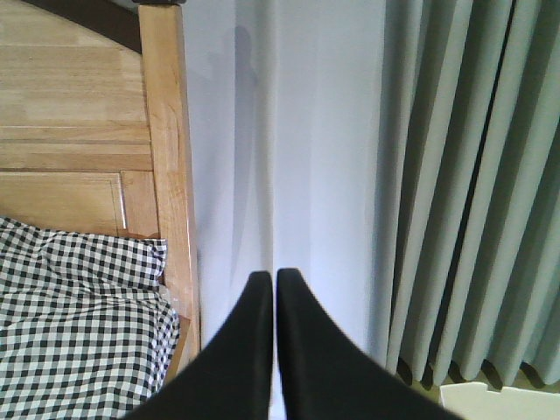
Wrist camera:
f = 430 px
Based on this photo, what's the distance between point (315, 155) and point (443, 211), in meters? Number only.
0.398
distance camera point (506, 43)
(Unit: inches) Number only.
36.6
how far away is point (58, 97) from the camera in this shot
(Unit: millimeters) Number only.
785
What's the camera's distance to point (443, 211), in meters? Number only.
1.094
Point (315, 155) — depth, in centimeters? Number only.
92.6
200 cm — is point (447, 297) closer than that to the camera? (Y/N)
Y.
